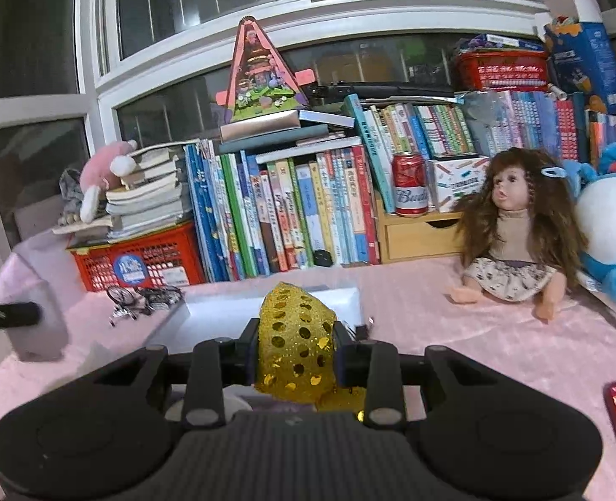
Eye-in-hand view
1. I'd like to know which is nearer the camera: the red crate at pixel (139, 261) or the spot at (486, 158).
The spot at (486, 158) sits closer.
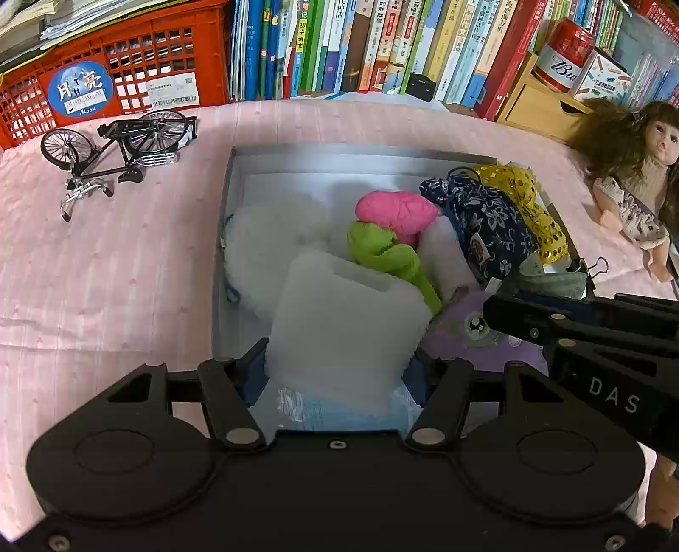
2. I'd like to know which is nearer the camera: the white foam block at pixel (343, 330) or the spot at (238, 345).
The white foam block at pixel (343, 330) sits closer.
